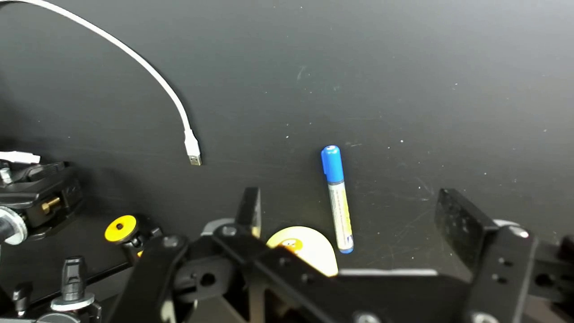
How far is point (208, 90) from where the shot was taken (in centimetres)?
33.6

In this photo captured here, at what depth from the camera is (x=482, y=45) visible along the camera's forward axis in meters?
0.312

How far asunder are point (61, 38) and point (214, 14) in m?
0.153

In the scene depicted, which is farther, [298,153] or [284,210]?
[284,210]

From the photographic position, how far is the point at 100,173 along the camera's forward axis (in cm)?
37.3

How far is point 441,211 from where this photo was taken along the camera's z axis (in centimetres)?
15.7

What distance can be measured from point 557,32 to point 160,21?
371 mm

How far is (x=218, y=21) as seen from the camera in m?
0.311

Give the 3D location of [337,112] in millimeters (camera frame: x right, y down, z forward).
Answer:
(50, -53, 340)

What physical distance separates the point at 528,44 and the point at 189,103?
1.095ft

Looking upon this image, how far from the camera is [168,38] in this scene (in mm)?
318

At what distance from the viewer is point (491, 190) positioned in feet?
1.200

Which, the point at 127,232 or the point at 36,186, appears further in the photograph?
the point at 127,232

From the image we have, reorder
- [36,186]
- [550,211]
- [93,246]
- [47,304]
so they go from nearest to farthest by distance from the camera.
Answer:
[36,186], [47,304], [550,211], [93,246]

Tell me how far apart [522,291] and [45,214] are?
356 mm

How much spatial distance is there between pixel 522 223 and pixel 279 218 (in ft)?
0.921

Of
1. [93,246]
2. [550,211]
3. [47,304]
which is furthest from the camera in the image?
[93,246]

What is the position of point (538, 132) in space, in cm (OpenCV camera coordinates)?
(25.8, -3.2, 34.0)

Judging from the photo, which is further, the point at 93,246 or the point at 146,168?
the point at 93,246

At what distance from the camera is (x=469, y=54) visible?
0.315 m

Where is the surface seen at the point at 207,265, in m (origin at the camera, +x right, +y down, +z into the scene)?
(-0.027, 0.035, 0.111)

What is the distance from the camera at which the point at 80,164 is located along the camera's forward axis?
1.214 ft

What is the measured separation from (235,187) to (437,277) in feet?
0.976
